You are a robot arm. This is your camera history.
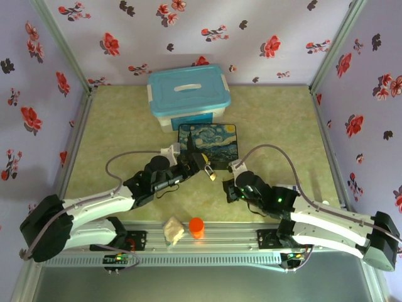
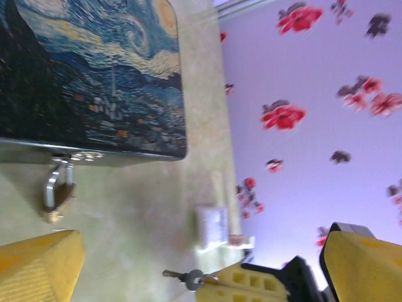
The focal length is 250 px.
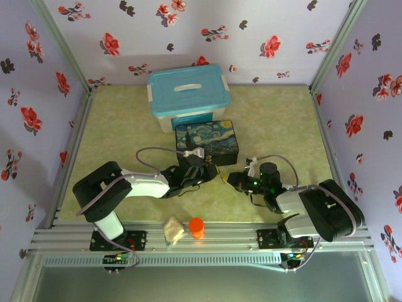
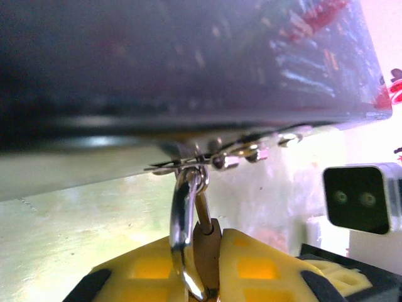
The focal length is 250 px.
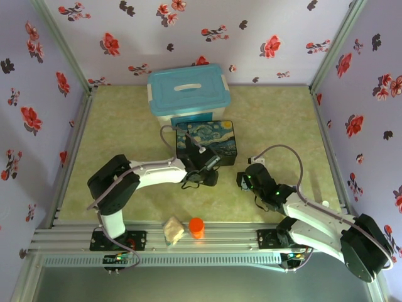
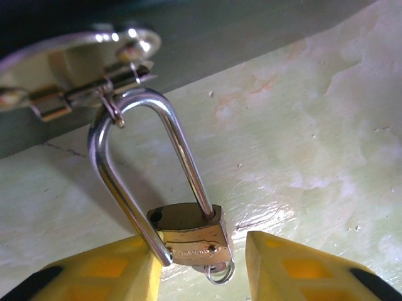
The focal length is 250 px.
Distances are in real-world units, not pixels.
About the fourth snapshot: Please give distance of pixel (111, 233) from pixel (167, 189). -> 1.7 inches
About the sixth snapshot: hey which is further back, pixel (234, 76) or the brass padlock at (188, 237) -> pixel (234, 76)
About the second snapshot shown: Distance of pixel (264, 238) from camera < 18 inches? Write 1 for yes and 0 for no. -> 0
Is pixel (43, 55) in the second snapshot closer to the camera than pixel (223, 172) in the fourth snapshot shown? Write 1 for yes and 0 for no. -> 1
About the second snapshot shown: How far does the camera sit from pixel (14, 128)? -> 4.5 inches
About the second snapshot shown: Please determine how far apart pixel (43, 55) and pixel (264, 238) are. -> 26.9 inches
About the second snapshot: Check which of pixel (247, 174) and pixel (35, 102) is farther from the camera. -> pixel (247, 174)
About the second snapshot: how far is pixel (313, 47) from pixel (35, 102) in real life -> 28.1 inches
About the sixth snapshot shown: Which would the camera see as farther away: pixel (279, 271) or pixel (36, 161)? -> pixel (36, 161)
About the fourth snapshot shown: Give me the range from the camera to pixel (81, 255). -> 4.6 inches
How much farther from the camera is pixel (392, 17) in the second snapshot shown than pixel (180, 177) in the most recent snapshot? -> 19.0 inches
